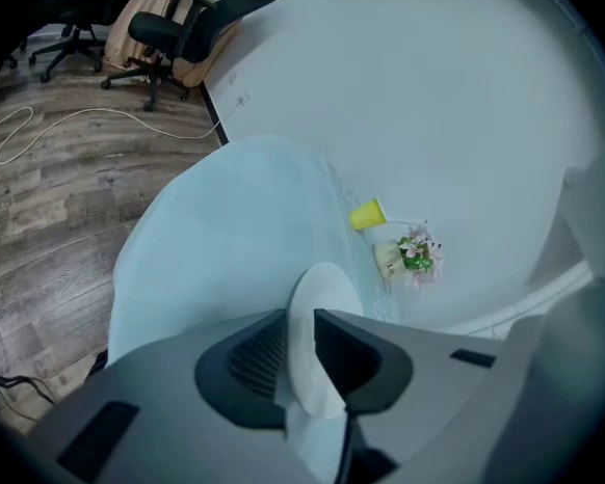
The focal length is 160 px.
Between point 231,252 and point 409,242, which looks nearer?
point 231,252

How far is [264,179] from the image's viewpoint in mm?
146

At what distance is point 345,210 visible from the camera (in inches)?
14.22

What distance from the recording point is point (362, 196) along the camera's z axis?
75.9 cm

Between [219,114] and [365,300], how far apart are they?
1520 millimetres

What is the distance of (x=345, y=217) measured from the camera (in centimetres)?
33.4

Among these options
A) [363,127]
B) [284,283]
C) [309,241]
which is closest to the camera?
[284,283]

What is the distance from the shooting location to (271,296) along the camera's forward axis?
0.109 meters

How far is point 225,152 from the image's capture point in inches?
4.45

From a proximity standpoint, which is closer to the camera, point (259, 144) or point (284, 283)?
point (284, 283)

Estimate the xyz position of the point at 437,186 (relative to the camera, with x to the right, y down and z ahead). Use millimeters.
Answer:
(638, -255, 589)

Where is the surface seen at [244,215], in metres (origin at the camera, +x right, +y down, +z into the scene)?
(-0.043, -0.020, 0.112)

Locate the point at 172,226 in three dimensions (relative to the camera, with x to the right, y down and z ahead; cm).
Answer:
(-6.9, -0.7, 6.8)

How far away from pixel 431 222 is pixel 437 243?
41.9 centimetres

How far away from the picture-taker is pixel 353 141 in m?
0.683

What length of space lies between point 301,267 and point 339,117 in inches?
33.84

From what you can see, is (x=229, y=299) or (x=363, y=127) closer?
(x=229, y=299)

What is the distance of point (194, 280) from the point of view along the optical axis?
71 mm

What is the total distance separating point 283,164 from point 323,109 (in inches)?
31.13

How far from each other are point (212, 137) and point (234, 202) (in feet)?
4.411

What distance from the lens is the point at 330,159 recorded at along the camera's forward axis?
2.494 feet

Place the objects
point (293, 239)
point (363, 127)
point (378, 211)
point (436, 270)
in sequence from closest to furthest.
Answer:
1. point (293, 239)
2. point (378, 211)
3. point (436, 270)
4. point (363, 127)

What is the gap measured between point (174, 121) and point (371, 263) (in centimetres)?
141.0
